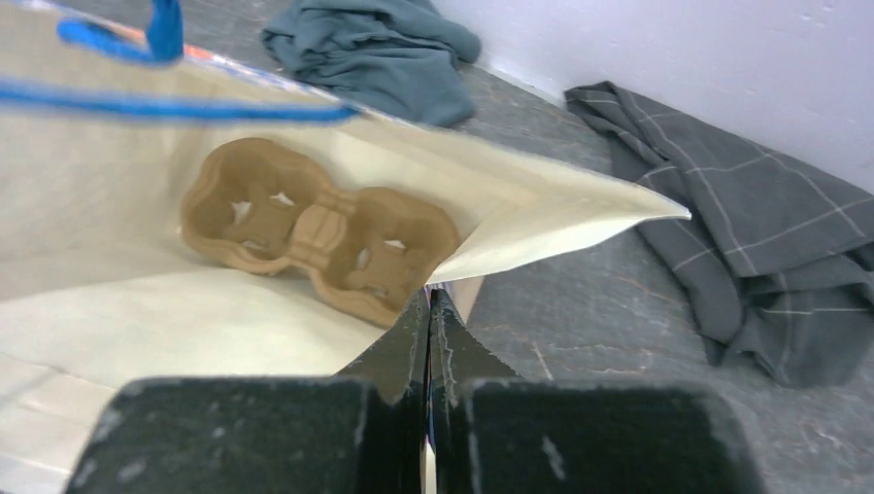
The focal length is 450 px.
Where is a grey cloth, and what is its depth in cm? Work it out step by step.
Position in the image: (374, 50)
Edges: (265, 46), (454, 65)
Size in pixels = √((454 − 265)² + (65 − 46)²) = 190 px
Actual size ≈ 21.7 cm
Distance from the camera = focal length × actual size / size in pixels = 450 × 21.7 / 190 = 51.4 cm
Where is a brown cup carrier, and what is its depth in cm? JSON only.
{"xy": [271, 220], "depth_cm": 33.9}
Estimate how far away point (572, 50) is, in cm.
52.0
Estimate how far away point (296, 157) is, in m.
0.328
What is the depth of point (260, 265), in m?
0.318
